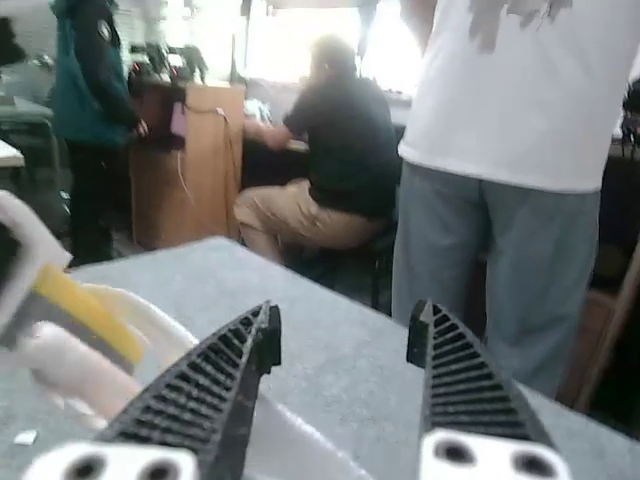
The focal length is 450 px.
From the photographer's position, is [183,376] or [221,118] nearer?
[183,376]

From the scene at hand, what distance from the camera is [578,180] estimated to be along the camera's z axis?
2.086ft

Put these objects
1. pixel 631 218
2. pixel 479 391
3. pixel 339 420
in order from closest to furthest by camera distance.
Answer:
pixel 479 391
pixel 339 420
pixel 631 218

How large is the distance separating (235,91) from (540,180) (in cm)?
144.1

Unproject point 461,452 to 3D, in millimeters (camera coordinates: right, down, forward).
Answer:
(25, 36, 76)

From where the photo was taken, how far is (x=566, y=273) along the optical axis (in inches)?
27.20

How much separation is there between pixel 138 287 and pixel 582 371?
3.568ft

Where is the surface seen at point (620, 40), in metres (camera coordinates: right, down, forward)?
(0.386, -0.245, 0.570)

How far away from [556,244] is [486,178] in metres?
0.142

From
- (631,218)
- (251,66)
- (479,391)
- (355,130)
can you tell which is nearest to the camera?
(479,391)

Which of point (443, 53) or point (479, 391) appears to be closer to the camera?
point (479, 391)

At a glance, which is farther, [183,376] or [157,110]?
[157,110]

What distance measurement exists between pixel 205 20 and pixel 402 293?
2.323 meters

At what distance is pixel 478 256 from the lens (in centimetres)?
82.5

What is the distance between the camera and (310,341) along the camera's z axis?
0.503 meters

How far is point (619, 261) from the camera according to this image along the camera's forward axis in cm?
111.7

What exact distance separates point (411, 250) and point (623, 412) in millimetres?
933

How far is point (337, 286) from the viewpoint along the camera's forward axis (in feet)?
6.061

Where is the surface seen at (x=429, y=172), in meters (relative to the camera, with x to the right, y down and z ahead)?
(0.194, -0.105, 0.764)

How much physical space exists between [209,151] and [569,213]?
145.1 cm

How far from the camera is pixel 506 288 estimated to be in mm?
737

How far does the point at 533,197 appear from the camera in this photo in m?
0.664

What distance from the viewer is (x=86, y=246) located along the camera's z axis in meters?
1.874
